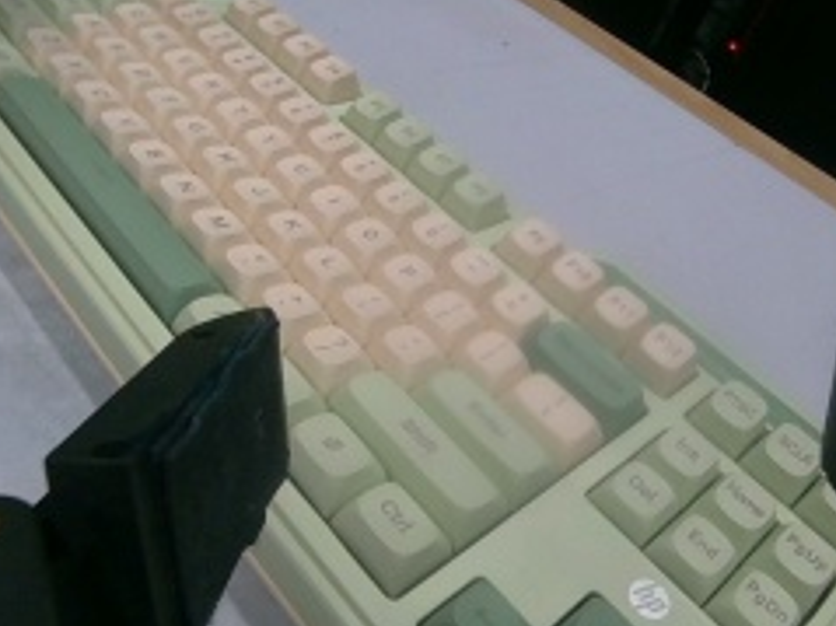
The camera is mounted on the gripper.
Compared to the Ctrl key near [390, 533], does the keyboard near [571, 564] lie to the left or the right in this wrist-camera image? right
Considering the gripper fingers open to 0.93 centimetres, is the Ctrl key too wide to fit between them? (Y/N) Y
To reach the green space bar, does the Ctrl key need to go left or right, judging by the image? left
